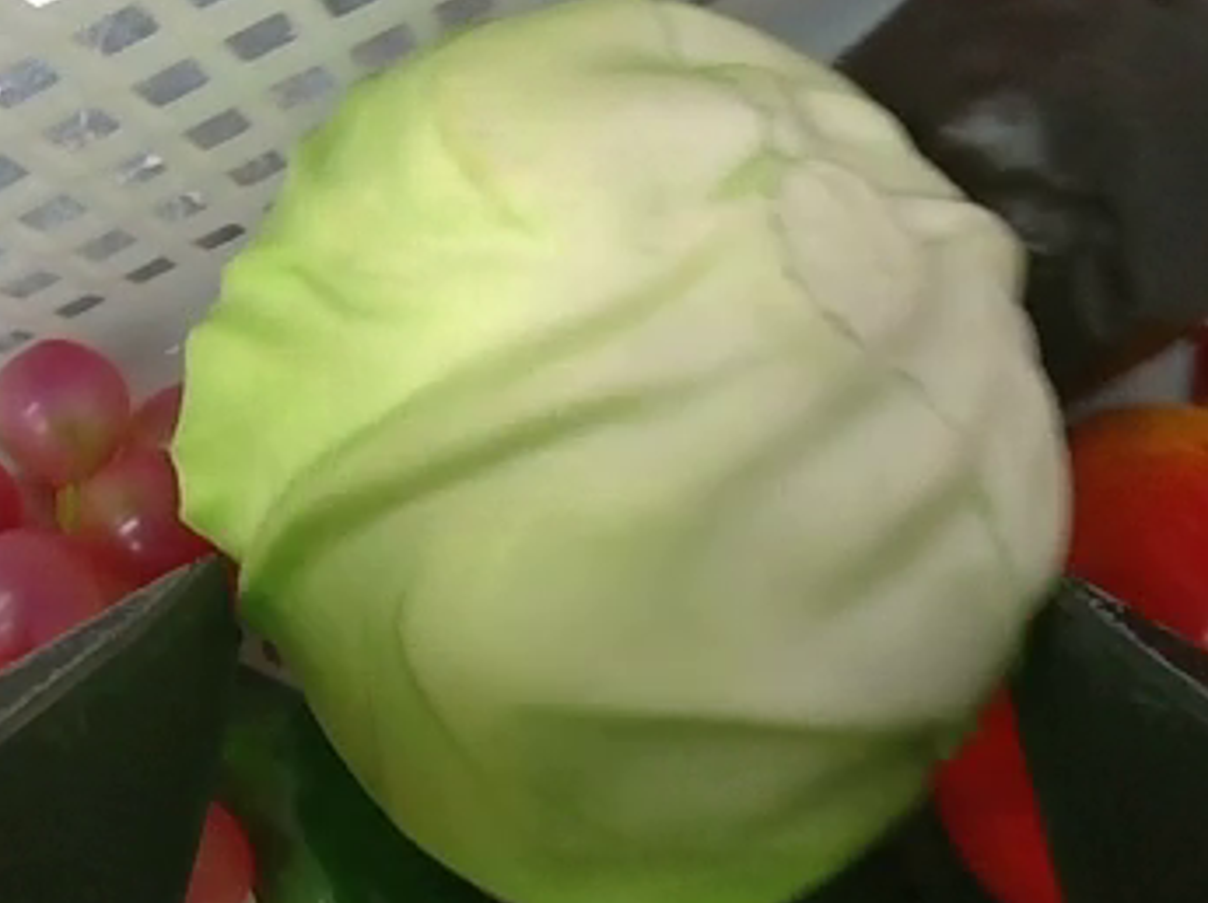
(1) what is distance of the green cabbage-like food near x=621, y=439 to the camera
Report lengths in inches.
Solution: That's 4.3 inches.
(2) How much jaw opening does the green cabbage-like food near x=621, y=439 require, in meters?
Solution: 0.085 meters, roughly.
